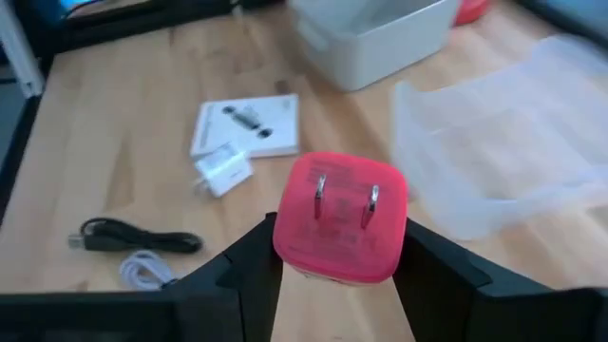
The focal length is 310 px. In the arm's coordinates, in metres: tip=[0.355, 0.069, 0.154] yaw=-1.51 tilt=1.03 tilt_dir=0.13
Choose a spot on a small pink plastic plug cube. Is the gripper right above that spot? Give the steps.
Small pink plastic plug cube: pixel (341, 218)
Where the gripper would land: (339, 224)
Error right in the image ≈ 0.001 m
Error up in the image ≈ -0.012 m
Image right, in the arm's axes = (cos(yaw), sin(yaw)) = (cos(-1.51), sin(-1.51)) = (0.061, -0.998)
Image up, in the arm's axes = (-sin(yaw), cos(yaw)) = (0.998, 0.061)
Move = error right * image right + error up * image up = 0.001 * (0.061, -0.998) + (-0.012) * (0.998, 0.061) = (-0.012, -0.002) m
Target = tip + move = (0.355, 0.069) + (-0.012, -0.002) = (0.343, 0.067) m
Distance to move = sqrt((-0.012)^2 + (-0.002)^2) = 0.012 m
Lined up (within 0.02 m)? 0.012 < 0.02, so yes
